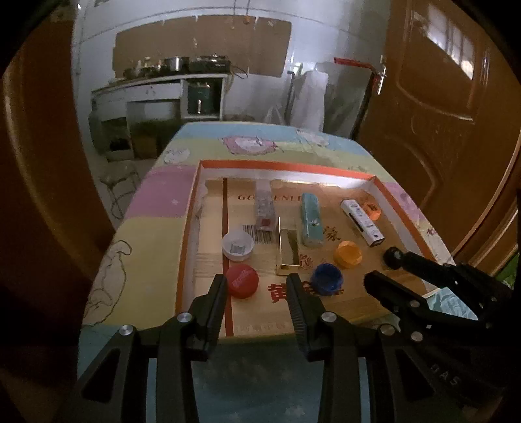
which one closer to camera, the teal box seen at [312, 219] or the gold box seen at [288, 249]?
the gold box

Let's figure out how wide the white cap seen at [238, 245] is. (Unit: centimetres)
3.1 centimetres

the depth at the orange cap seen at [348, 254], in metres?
0.201 metres

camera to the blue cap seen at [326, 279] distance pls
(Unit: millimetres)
177 millimetres

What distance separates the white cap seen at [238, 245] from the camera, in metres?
0.191 metres

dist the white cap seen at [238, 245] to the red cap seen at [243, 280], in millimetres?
38 millimetres

